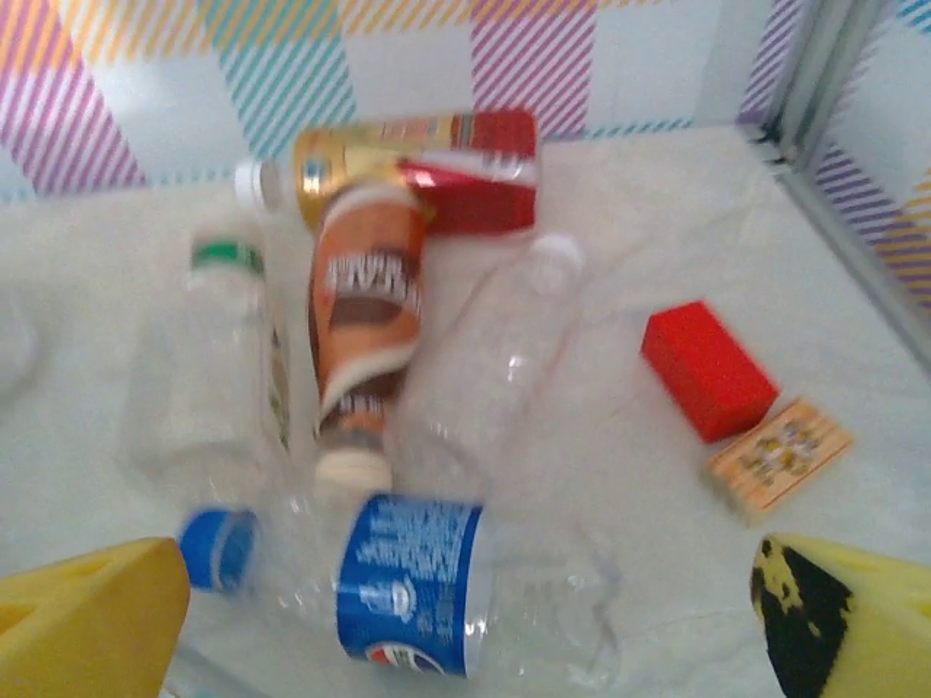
Q1. If the robot clears objects from left to right in the image, which does it pick first, the orange-brown bottle at [364, 320] or the small red block at [709, 368]?
(1) the orange-brown bottle (2) the small red block
A1. 1

Q2. Trading the positions of the blue-label bottle at [422, 582] and the tan card at [778, 454], which of them, the tan card at [778, 454] or the blue-label bottle at [422, 582], moves to the right?
(1) the tan card (2) the blue-label bottle
A2. 2

Q3. Moving leftward in the image from the tan card at [778, 454], is the gripper heading toward or away from the blue-label bottle at [422, 582]?
(1) toward (2) away from
A3. 1

Q4. Relative to the blue-label bottle at [422, 582], does the orange-brown bottle at [364, 320] belong to the background or the foreground of the shot?
(1) the background (2) the foreground
A4. 1

Q5. If the items were numbered upward starting from the bottom of the picture, which of the orange-brown bottle at [364, 320] or the blue-label bottle at [422, 582] gets the smaller number?
(1) the blue-label bottle (2) the orange-brown bottle
A5. 1

Q6. If this photo were flipped upside down, would the blue-label bottle at [422, 582] appear above the small red block at [709, 368]?
(1) yes (2) no
A6. 1

